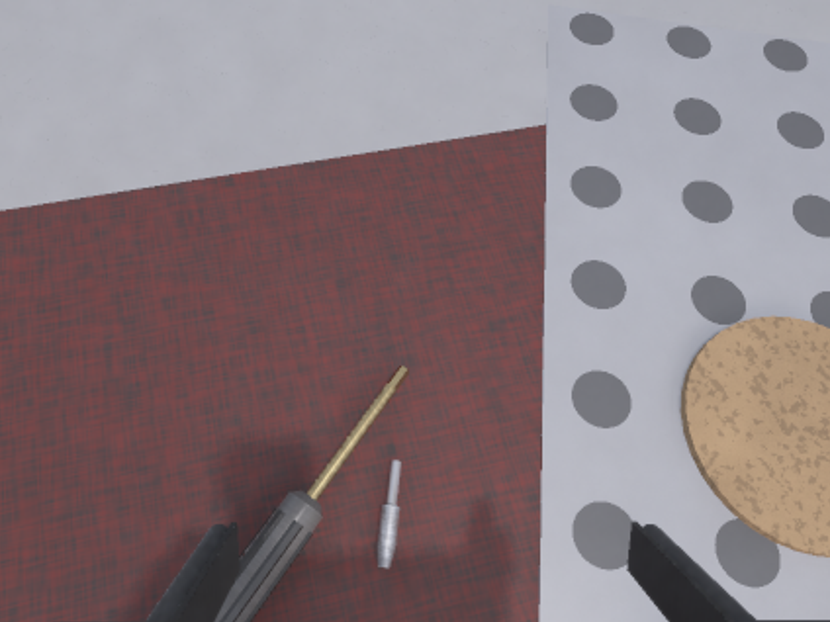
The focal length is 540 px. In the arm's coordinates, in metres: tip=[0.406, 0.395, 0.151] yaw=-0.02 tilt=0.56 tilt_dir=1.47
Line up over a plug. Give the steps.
Plug: pixel (388, 519)
Where the gripper would land: (401, 562)
Error right in the image ≈ -0.005 m
Error up in the image ≈ 0.015 m
Image right, in the arm's axes = (cos(yaw), sin(yaw)) = (cos(-0.02), sin(-0.02)) = (1.000, -0.020)
Image up, in the arm's axes = (-sin(yaw), cos(yaw)) = (0.020, 1.000)
Move = error right * image right + error up * image up = -0.005 * (1.000, -0.020) + 0.015 * (0.020, 1.000) = (-0.005, 0.015) m
Goal = tip + move = (0.406, 0.395) + (-0.005, 0.015) = (0.401, 0.410) m
Distance to move = sqrt((-0.005)^2 + 0.015^2) = 0.016 m
Already lined up (within 0.02 m)? 0.016 < 0.02, so yes
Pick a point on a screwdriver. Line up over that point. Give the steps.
Screwdriver: pixel (288, 533)
Where the gripper would land: (401, 562)
Error right in the image ≈ -0.041 m
Error up in the image ≈ 0.009 m
Image right, in the arm's axes = (cos(yaw), sin(yaw)) = (cos(-0.02), sin(-0.02)) = (1.000, -0.020)
Image up, in the arm's axes = (-sin(yaw), cos(yaw)) = (0.020, 1.000)
Move = error right * image right + error up * image up = -0.041 * (1.000, -0.020) + 0.009 * (0.020, 1.000) = (-0.041, 0.010) m
Goal = tip + move = (0.406, 0.395) + (-0.041, 0.010) = (0.365, 0.405) m
Distance to move = sqrt((-0.041)^2 + 0.010^2) = 0.042 m
Already lined up (within 0.02 m)? 0.042 >= 0.02, so no
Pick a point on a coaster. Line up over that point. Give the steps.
Coaster: pixel (807, 437)
Where the gripper would land: (401, 562)
Error right in the image ≈ 0.169 m
Error up in the image ≈ 0.049 m
Image right, in the arm's axes = (cos(yaw), sin(yaw)) = (cos(-0.02), sin(-0.02)) = (1.000, -0.020)
Image up, in the arm's axes = (-sin(yaw), cos(yaw)) = (0.020, 1.000)
Move = error right * image right + error up * image up = 0.169 * (1.000, -0.020) + 0.049 * (0.020, 1.000) = (0.170, 0.046) m
Goal = tip + move = (0.406, 0.395) + (0.170, 0.046) = (0.576, 0.441) m
Distance to move = sqrt(0.170^2 + 0.046^2) = 0.176 m
Already lined up (within 0.02 m)? 0.176 >= 0.02, so no
